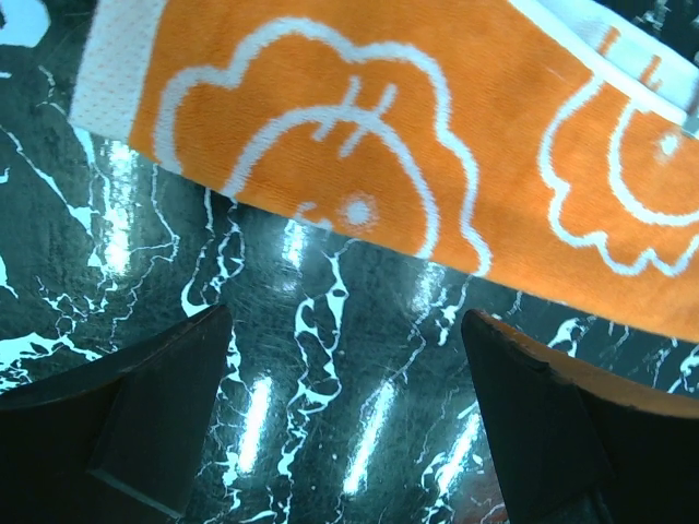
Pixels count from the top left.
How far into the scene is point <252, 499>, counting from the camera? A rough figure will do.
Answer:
about 270 millimetres
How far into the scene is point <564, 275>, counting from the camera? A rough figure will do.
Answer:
about 221 millimetres
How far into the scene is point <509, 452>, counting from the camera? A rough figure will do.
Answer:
about 107 millimetres
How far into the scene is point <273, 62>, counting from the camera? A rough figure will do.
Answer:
about 152 millimetres
